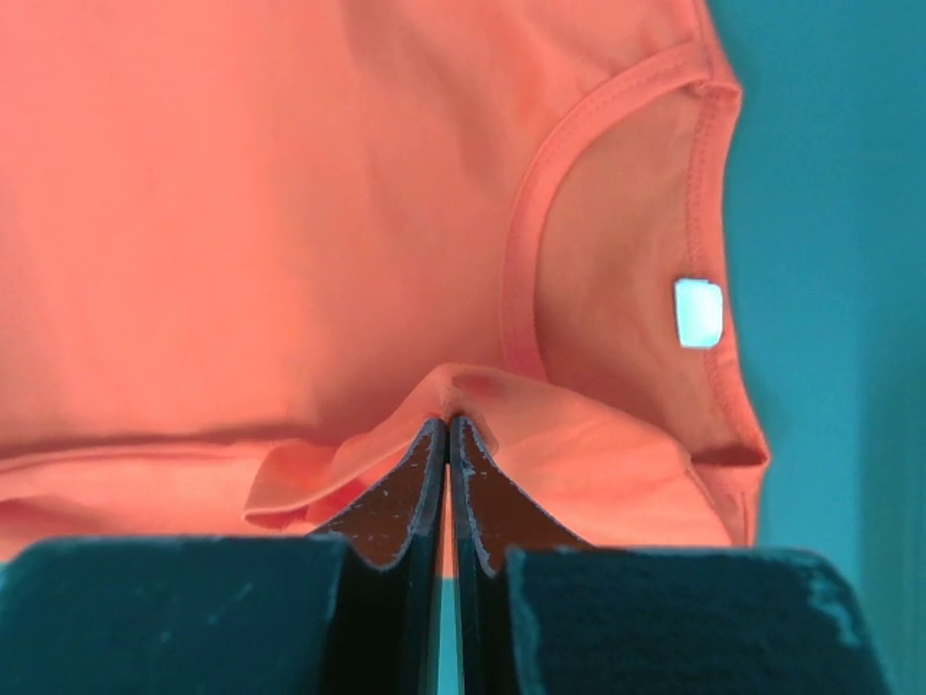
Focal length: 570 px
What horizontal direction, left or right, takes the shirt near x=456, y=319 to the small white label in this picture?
right
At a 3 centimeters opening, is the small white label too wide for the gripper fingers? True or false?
false
